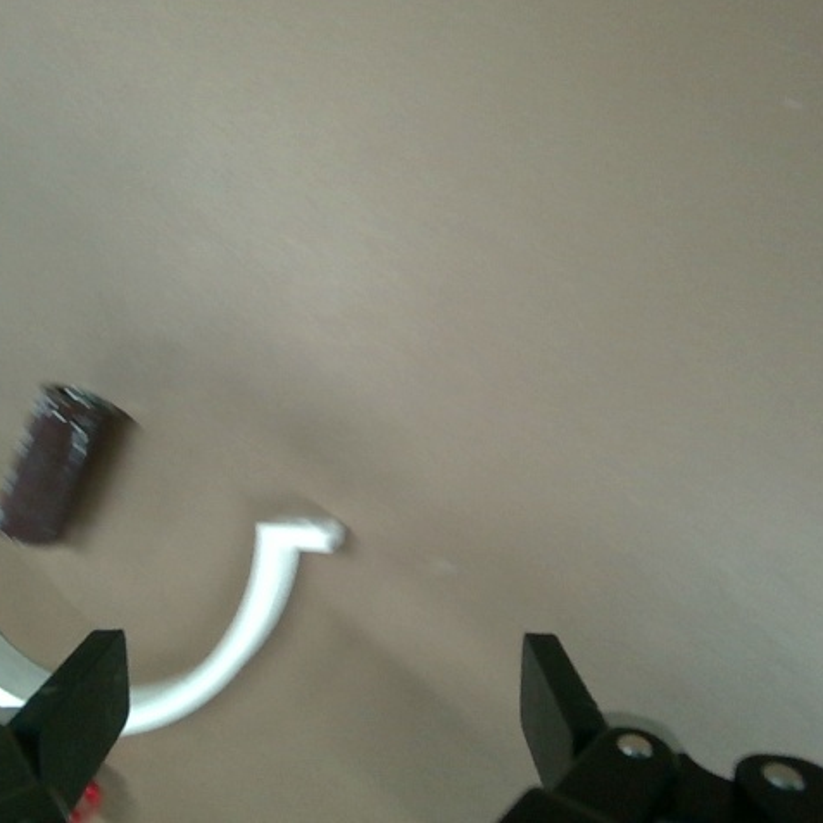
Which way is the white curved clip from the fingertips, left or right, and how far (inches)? left 5.5 in
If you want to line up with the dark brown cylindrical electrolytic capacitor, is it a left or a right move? left
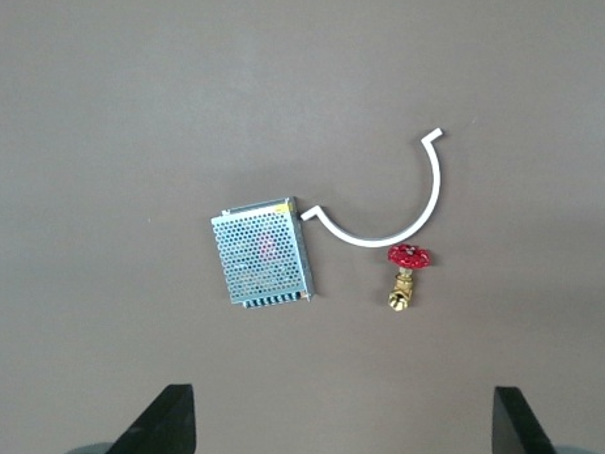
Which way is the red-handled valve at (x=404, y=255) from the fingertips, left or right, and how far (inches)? right 1.7 in
